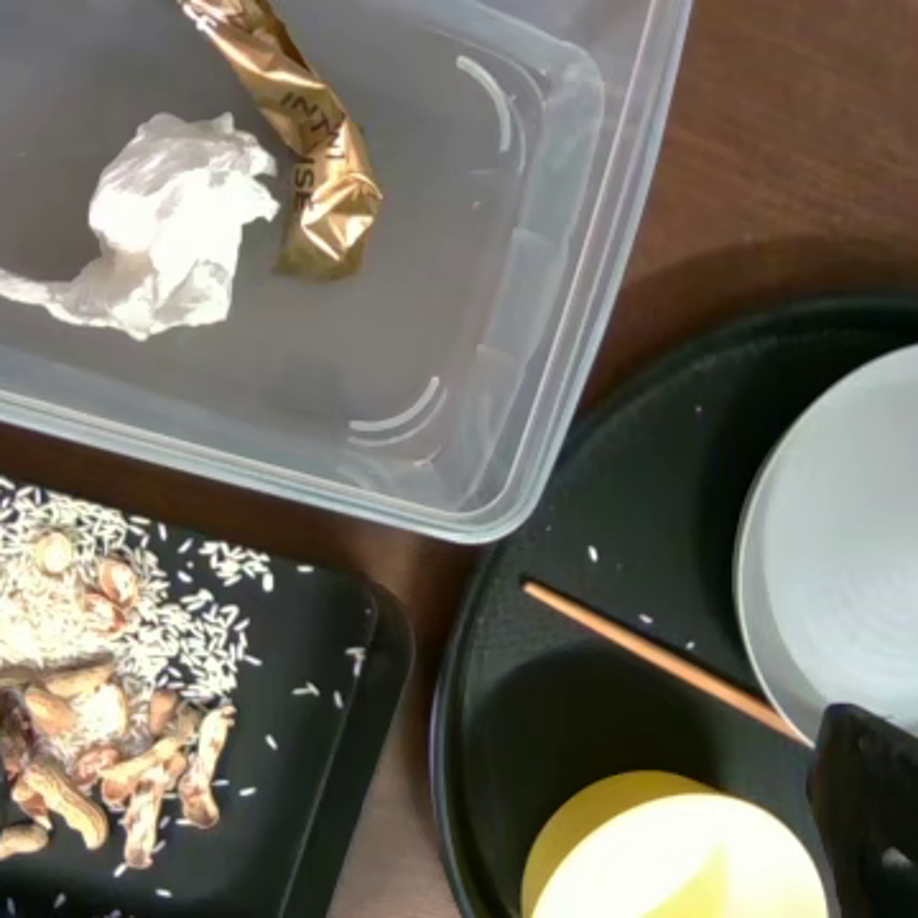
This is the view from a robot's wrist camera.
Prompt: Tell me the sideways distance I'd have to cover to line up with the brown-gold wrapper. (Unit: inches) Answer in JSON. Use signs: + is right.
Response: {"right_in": -1.2}

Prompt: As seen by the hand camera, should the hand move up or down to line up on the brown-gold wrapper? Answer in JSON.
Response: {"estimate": "up"}

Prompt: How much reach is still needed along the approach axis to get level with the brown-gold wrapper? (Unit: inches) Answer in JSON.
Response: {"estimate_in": 8.9}

